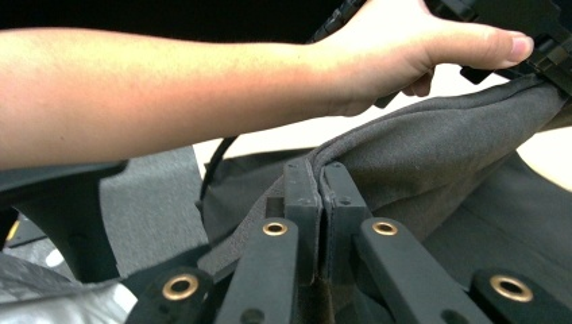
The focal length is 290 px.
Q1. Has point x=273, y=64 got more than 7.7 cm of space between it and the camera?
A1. Yes.

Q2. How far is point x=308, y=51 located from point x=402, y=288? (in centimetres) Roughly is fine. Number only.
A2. 16

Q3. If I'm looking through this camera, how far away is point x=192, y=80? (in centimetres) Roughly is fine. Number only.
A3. 18

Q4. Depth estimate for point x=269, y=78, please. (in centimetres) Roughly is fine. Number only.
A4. 18

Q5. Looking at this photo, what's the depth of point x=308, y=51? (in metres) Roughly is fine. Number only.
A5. 0.18

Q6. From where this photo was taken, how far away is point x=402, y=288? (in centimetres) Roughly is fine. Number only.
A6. 5

